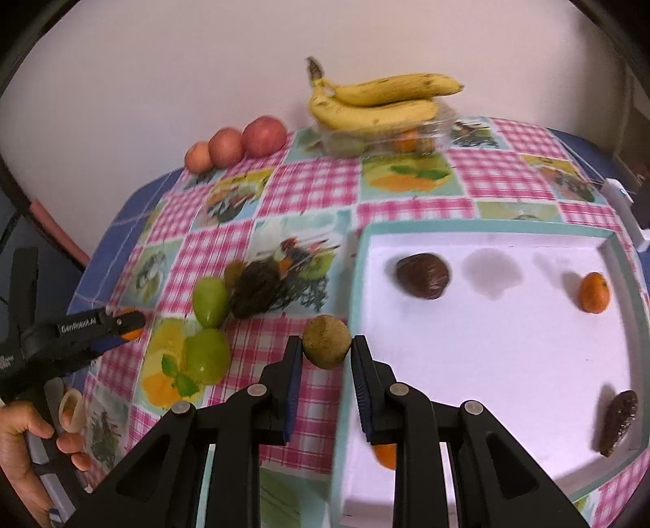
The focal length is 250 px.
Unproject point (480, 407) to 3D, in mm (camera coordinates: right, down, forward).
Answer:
(51, 42, 61)

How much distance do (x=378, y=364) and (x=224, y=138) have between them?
1.379ft

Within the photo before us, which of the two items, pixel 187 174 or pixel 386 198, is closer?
pixel 386 198

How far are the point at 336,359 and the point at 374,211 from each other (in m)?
0.166

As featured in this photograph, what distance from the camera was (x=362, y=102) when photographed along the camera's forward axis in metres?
0.254

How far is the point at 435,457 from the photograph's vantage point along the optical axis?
4.7 centimetres

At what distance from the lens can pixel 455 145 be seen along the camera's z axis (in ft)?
0.890

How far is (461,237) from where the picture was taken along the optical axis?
182 millimetres

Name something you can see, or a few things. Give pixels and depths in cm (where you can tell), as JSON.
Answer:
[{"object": "small orange fruit", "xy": [594, 293]}, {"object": "kiwi", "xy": [327, 341], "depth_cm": 10.6}, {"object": "white tray", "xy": [487, 235], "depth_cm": 17.4}]

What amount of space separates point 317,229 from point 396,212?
0.259 feet

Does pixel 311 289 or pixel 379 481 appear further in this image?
pixel 311 289

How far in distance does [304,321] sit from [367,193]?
0.145 m

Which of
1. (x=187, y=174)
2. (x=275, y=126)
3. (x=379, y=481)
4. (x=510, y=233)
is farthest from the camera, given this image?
(x=187, y=174)

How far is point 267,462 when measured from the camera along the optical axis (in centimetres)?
14.3

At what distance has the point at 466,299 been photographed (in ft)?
0.542

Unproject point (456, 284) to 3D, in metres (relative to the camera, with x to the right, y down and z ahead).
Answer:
(0.102, 0.004, 0.174)

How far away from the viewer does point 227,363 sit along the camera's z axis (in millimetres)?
181

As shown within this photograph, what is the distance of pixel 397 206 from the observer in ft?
0.743
